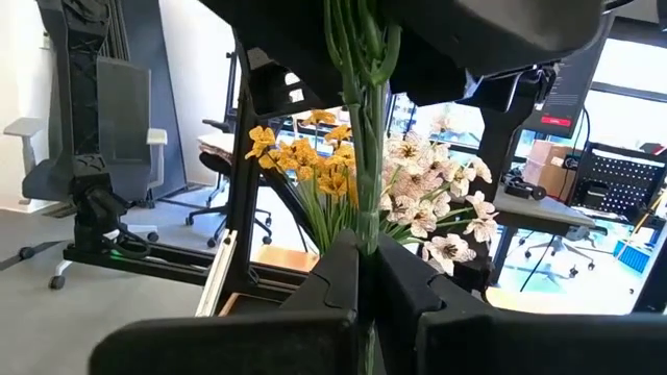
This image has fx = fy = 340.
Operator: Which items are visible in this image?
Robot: Gripper, green stems, flowers, office chairs, desks, windows
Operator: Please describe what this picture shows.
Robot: A black gripper holds a thick green stem in front of yellow and pale pink flowers, with office chairs, desks and black equipment frames in a bright room behind.
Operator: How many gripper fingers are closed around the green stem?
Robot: Two gripper fingers are closed around it.
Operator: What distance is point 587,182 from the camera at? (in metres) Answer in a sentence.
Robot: It's about 1.95 meters away.
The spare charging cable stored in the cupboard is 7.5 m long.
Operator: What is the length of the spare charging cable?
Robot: 7.5 m
